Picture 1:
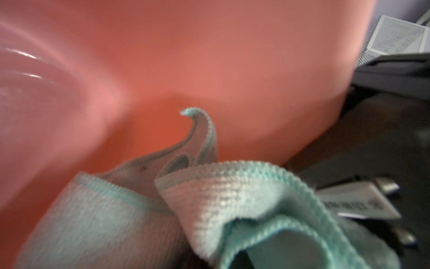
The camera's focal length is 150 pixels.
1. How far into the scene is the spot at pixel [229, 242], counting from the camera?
4.9 cm
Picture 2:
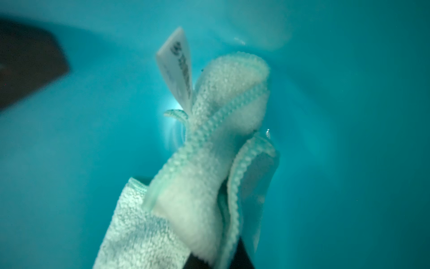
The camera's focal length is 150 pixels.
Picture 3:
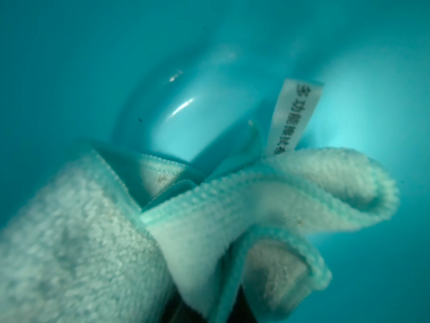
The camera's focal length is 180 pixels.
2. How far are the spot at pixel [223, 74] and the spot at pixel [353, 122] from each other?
6.4 cm
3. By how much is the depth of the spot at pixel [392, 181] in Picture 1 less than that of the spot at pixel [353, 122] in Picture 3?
3.7 cm
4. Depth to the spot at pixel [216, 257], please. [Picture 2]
6.2 cm
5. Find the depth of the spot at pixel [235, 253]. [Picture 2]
6.2 cm
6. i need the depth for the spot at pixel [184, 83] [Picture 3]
8.6 cm
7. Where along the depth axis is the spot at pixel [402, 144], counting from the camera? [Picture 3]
8.3 cm
